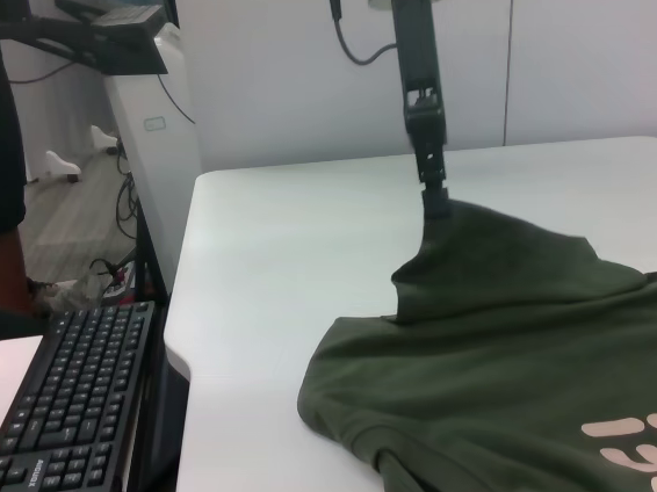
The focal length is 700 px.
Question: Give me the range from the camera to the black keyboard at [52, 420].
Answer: 73.0 centimeters

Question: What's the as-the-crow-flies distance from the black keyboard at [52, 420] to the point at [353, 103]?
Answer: 49.0 centimeters

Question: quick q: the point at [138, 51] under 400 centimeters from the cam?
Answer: yes

